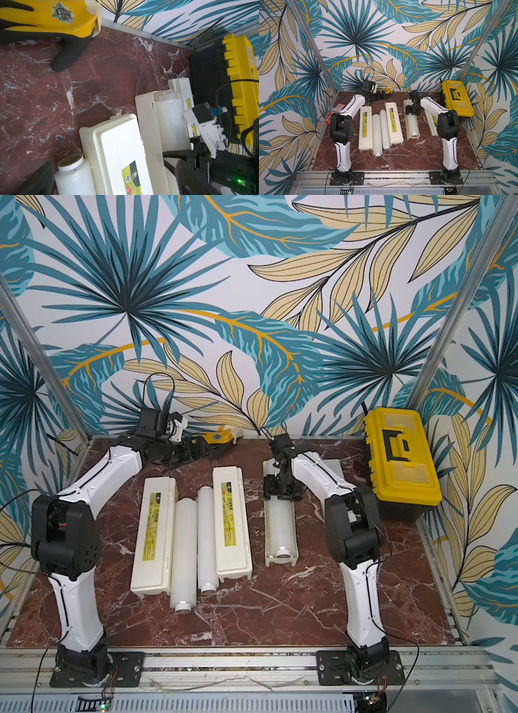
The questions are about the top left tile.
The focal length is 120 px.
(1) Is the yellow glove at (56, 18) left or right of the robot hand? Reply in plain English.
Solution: Easy: left.
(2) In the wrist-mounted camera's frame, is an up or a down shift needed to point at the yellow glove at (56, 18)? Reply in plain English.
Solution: Go up.
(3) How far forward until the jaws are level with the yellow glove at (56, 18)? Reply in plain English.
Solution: Something like 19.8 cm.
